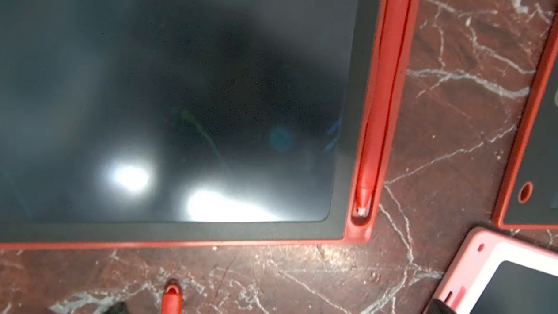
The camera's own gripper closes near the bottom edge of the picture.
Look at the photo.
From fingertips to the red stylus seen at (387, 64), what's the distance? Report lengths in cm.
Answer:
Approx. 9.8cm
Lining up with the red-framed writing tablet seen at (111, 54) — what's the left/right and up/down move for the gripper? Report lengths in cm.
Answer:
Left: 6.1cm; up: 6.6cm
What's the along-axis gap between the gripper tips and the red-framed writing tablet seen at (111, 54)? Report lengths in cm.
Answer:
Approx. 4.9cm
